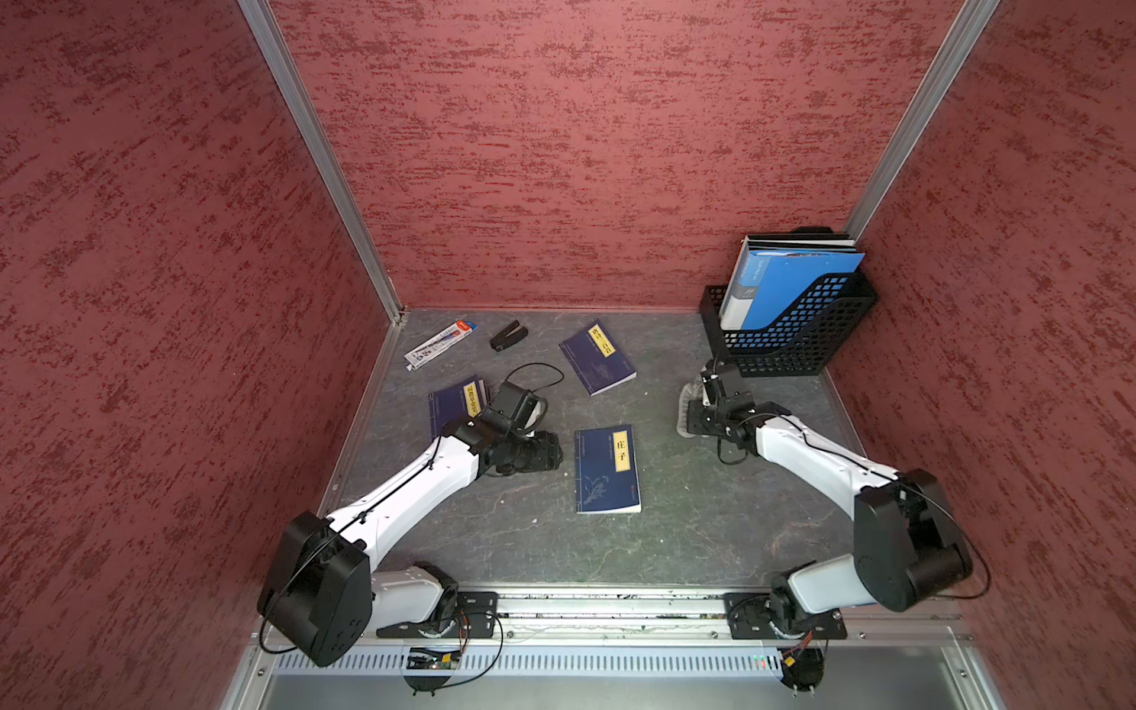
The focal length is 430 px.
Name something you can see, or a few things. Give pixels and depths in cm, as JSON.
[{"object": "blue book Tang poems", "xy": [598, 360], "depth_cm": 111.2}, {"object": "black stapler", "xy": [516, 332], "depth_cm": 115.9}, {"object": "blue folder", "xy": [767, 289], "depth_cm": 97.2}, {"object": "white red pen package", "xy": [457, 331], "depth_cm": 116.5}, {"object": "dark folders behind blue", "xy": [800, 237], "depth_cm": 107.1}, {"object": "black mesh file holder", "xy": [813, 341], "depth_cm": 100.0}]
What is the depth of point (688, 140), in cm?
88.3
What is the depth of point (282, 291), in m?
0.808
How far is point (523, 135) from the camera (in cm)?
87.5
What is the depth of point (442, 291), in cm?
121.7
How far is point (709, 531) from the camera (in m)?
0.855
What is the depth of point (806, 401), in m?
1.049
